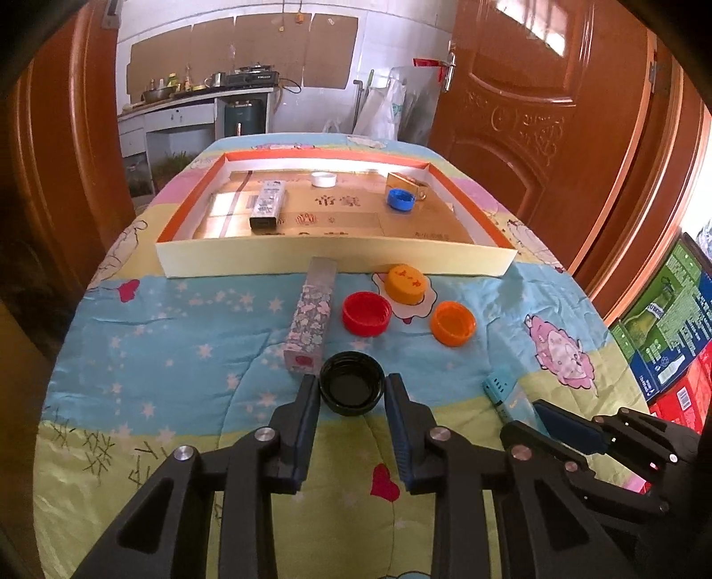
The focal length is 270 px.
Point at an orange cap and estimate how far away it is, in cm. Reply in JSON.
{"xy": [453, 323], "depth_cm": 17.4}
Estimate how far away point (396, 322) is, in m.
0.178
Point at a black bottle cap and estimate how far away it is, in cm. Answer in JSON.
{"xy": [352, 388], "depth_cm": 12.6}
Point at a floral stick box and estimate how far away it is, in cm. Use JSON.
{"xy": [312, 318], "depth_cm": 14.9}
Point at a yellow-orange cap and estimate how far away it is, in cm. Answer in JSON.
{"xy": [404, 284], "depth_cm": 18.8}
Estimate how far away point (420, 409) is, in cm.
9.4
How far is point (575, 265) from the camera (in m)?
0.483
